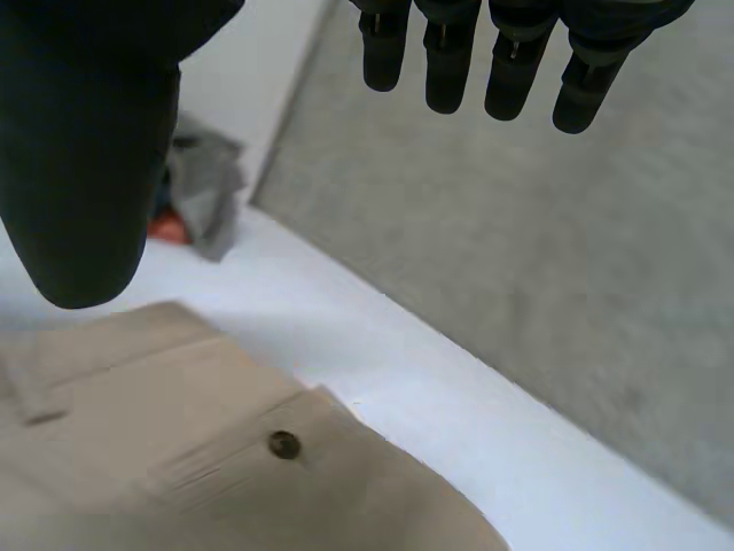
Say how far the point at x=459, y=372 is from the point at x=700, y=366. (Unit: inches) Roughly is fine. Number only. 11
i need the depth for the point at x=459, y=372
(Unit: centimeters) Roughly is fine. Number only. 59
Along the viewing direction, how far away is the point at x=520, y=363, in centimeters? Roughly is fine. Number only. 65
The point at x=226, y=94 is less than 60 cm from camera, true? No
